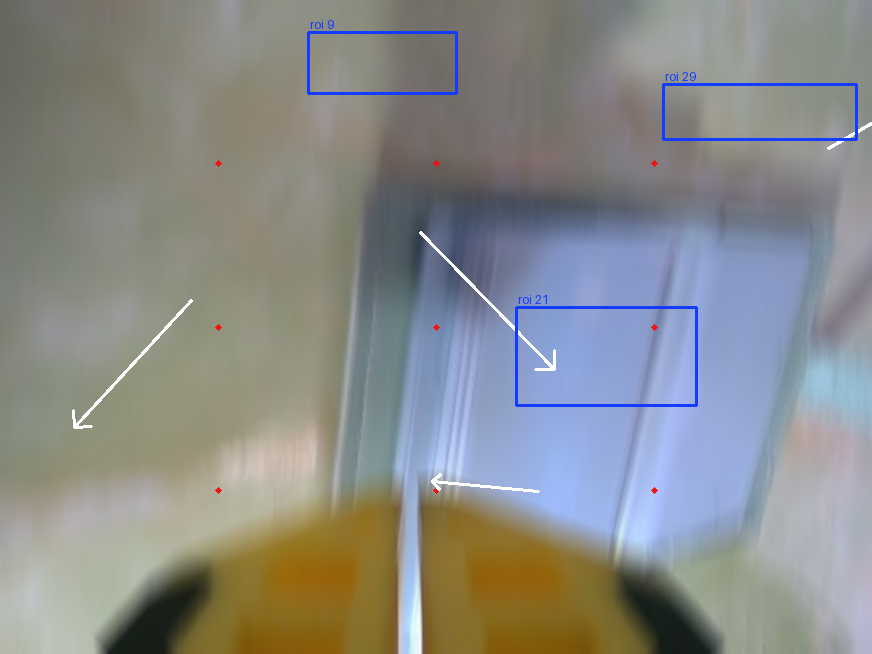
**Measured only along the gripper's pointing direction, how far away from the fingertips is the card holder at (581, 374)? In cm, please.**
about 3.3 centimeters

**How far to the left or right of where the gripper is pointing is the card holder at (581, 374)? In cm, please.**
3.7 centimeters right

